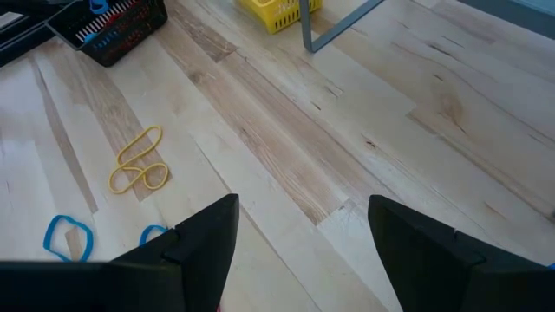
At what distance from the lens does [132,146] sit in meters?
0.354

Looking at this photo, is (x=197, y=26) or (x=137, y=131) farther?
(x=197, y=26)

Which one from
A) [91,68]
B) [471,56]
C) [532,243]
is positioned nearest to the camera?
[532,243]

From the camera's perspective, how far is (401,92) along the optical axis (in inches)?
12.69

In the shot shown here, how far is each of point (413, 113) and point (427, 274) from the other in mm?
273

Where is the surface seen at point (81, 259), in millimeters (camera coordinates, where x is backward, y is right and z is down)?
(-295, -209, 109)

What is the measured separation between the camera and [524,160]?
0.265m

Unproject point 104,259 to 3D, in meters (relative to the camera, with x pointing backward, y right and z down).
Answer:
(-0.291, -0.181, 0.107)

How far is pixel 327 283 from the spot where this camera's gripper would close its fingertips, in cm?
16.9

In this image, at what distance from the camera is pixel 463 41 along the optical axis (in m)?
0.340

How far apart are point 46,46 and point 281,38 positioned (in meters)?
0.423

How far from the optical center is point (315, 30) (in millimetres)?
390

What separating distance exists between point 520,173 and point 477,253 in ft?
0.886

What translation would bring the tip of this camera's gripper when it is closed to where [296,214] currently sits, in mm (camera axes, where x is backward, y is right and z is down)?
(-170, 7, 39)

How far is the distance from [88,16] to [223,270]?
1.766 ft

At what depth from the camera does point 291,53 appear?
38.0cm

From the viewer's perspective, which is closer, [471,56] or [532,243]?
[532,243]

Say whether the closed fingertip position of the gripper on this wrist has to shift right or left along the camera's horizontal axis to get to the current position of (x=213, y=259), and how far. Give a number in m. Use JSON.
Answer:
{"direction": "left", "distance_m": 0.028}

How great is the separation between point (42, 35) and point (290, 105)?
0.478 m

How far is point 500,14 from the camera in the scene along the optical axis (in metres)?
0.165

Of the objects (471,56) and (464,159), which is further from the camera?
(471,56)

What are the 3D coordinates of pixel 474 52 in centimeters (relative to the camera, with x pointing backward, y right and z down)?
(-33.0, 23.3, -12.4)

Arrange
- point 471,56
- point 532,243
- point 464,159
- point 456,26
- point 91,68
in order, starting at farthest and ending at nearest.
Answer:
1. point 91,68
2. point 456,26
3. point 471,56
4. point 464,159
5. point 532,243

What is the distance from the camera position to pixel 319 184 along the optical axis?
11.39 inches

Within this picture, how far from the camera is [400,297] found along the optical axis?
0.277ft

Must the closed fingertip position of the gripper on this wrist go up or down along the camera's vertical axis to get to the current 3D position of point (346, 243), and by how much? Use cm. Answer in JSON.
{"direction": "down", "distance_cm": 6.2}

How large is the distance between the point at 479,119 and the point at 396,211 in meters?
0.273
